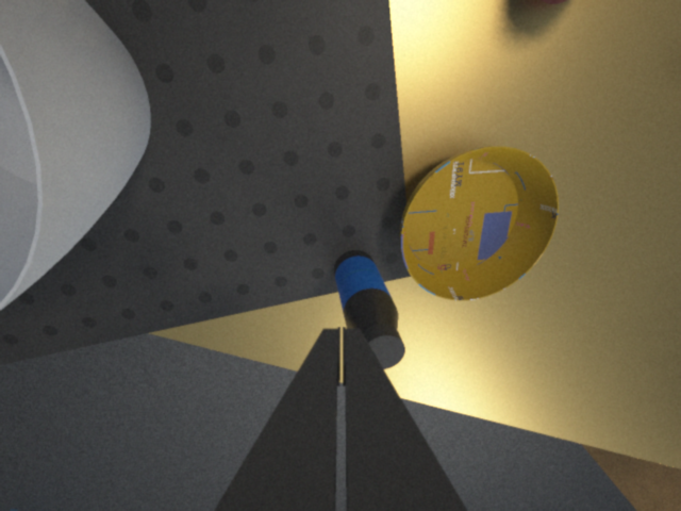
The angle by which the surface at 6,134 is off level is 0 deg.
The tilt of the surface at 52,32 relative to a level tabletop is 84 deg.
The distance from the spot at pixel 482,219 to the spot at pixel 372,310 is 16.5 centimeters.
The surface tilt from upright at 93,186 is 6 deg.
